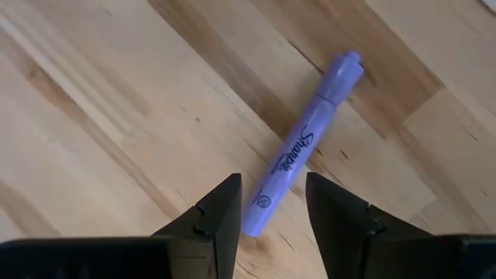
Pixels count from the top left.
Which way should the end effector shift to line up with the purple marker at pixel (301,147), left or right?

right

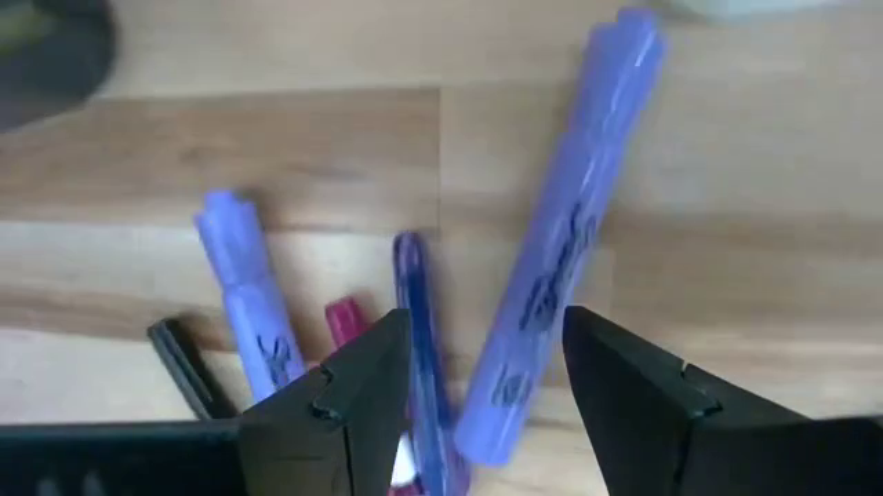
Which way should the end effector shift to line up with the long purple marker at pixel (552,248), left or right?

right

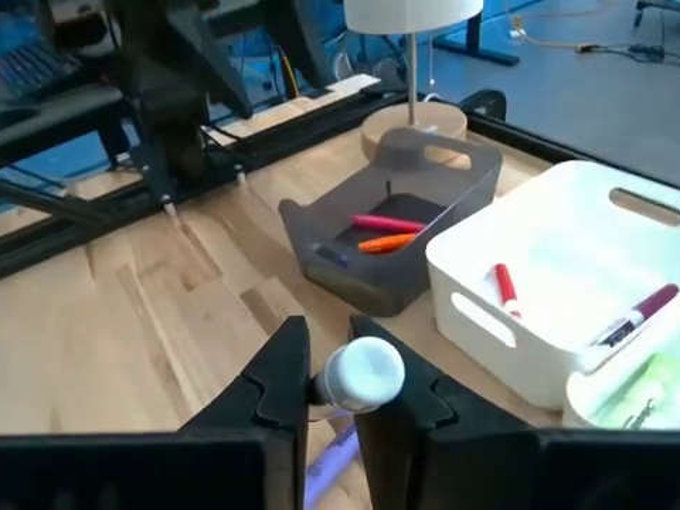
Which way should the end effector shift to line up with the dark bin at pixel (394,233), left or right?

right

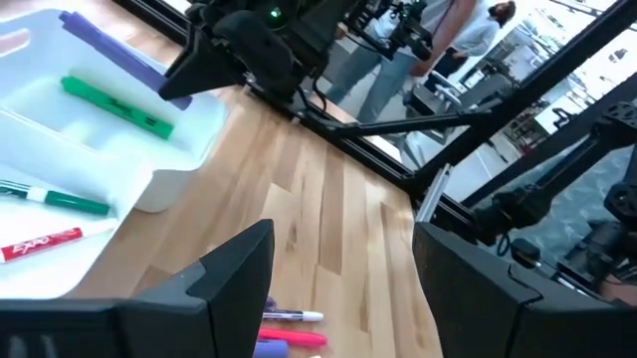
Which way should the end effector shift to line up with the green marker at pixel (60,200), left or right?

left

